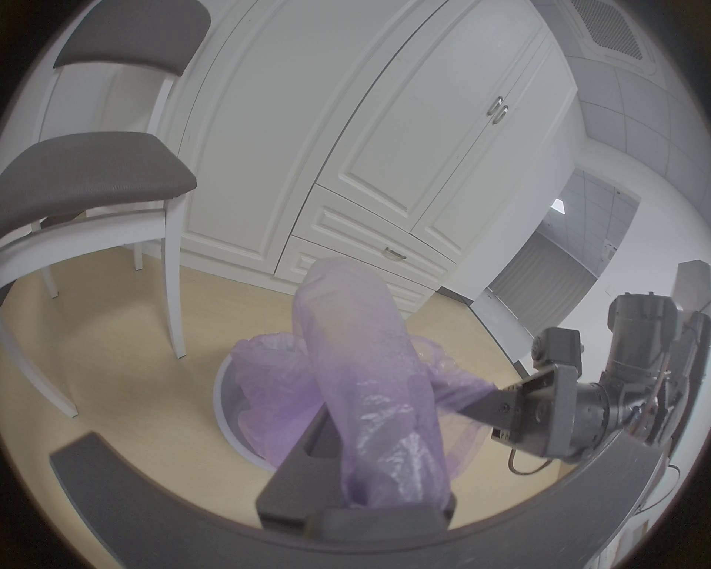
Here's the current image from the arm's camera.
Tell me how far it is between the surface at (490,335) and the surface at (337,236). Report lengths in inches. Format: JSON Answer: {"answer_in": 89.7}
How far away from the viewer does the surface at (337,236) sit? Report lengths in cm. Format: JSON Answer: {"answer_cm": 64.9}
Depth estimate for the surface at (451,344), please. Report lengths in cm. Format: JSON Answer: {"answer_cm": 122.9}
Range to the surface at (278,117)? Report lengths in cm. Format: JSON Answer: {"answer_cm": 37.0}
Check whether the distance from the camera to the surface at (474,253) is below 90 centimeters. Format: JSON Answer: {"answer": false}
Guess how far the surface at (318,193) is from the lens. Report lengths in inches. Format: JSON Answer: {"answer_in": 21.0}
